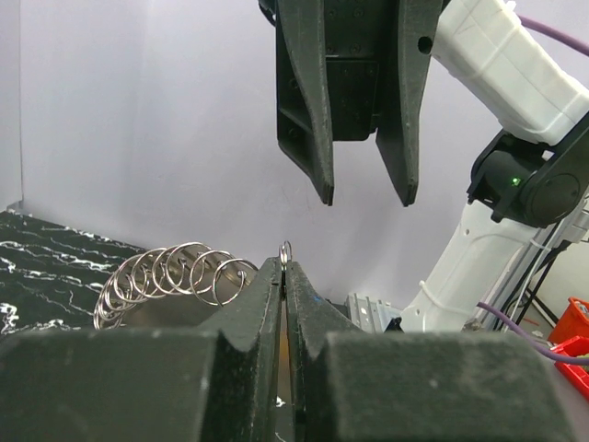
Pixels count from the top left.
- depth order the spot at [490, 228] vs the spot at [104, 211] - farther: spot at [104, 211]
- depth order the spot at [135, 92] vs the spot at [434, 314] - farther: spot at [135, 92]
- depth order the spot at [71, 169] vs the spot at [550, 273] - farther: spot at [550, 273]
- spatial distance the spot at [434, 314] to the spot at [490, 228] (centimeters): 12.2
- the spot at [135, 92] / the spot at [71, 169] distance (centimeters): 22.1
